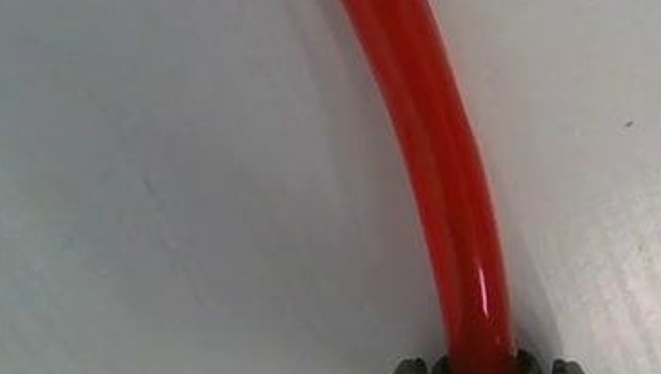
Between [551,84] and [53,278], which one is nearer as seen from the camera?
[551,84]

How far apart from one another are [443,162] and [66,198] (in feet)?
0.225

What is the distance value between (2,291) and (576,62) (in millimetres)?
113

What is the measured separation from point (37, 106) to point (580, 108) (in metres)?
0.094

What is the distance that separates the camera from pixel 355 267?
0.147 meters

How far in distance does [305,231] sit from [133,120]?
35mm

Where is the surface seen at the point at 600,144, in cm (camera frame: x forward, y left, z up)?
(13.6, -4.8, 0.8)

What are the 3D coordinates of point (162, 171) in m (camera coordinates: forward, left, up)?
(0.149, 0.029, 0.002)

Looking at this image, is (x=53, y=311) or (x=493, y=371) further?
(x=53, y=311)

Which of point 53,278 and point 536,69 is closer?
point 536,69

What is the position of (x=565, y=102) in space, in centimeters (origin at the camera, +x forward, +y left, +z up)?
(13.5, -4.1, 1.5)

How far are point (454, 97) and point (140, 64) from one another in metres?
0.054

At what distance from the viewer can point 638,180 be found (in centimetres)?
13.6

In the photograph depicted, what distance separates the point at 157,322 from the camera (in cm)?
15.5

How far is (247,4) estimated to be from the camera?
0.459ft

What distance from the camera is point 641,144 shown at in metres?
0.134

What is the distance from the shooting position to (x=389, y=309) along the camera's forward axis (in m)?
0.148

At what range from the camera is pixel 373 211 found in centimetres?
14.5

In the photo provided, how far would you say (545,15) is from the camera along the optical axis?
13.3 centimetres

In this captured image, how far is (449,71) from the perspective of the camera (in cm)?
13.1

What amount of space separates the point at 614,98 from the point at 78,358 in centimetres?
11.2
